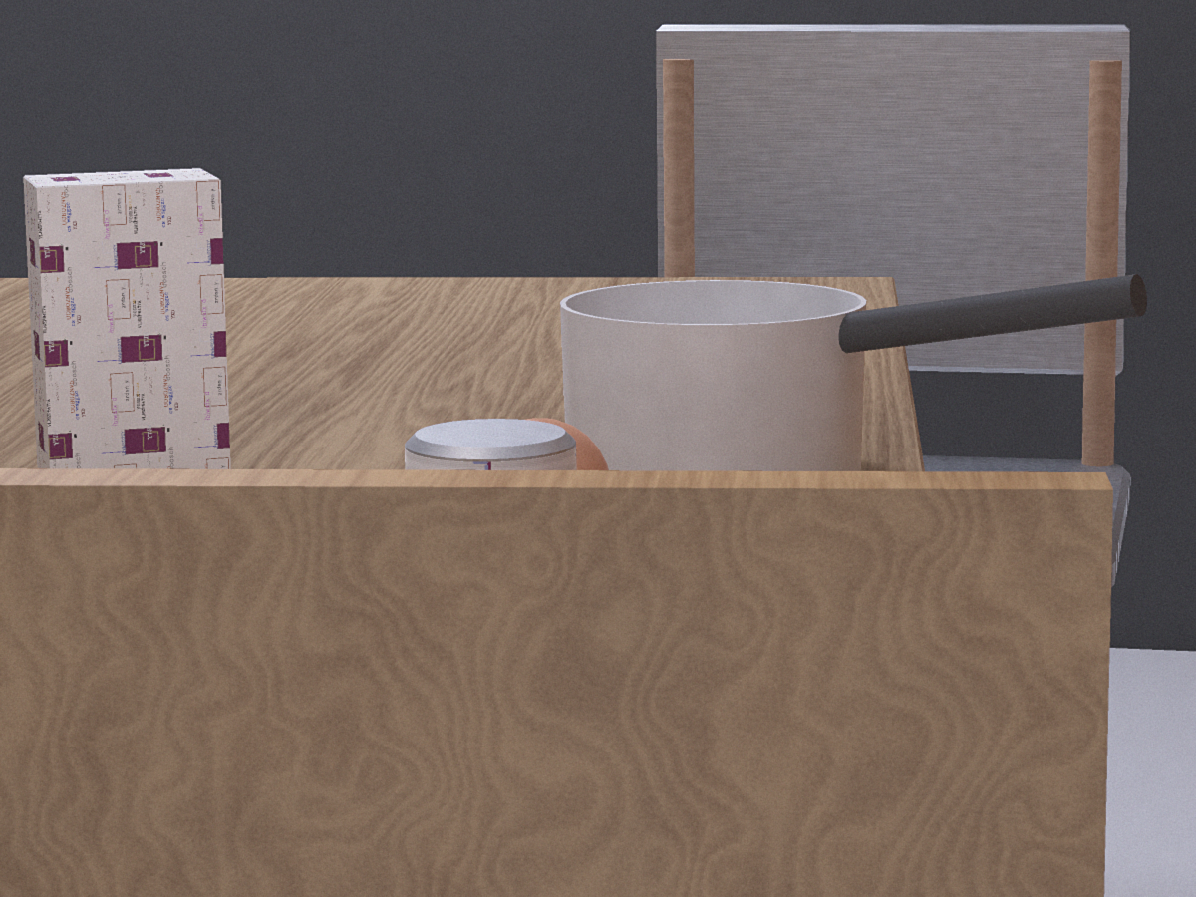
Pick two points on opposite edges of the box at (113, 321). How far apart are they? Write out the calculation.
Real size ≈ 10.4 cm
Opposite edges: (31, 325), (224, 318)
Size in pixels = √((224 - 31)² + (325 - 318)²) = 193 px
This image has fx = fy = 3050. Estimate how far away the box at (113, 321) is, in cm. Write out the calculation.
Depth = focal length · real size / size in pixels = 3050 · 10.4 / 193 = 164.4 cm
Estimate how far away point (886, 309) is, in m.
1.633
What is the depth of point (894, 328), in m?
1.624
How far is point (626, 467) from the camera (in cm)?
164.3
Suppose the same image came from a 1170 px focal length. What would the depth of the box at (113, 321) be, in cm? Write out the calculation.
Depth = focal length · real size / size in pixels = 1170 · 10.4 / 193 = 63.0 cm
